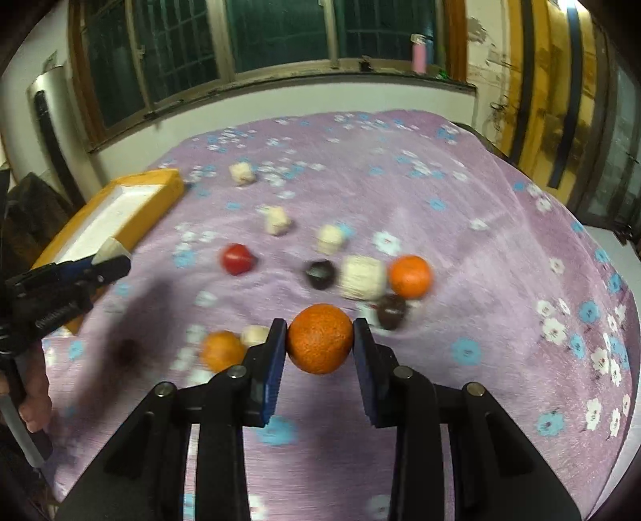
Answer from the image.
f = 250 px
Which side of centre, left or right, is the only one the part of the tray at (120, 213) is present in?
Answer:
left
Hooking the tray at (120, 213) and towing it leftward across the picture would take it which way, away from the centre or toward the centre?
Answer:
away from the centre
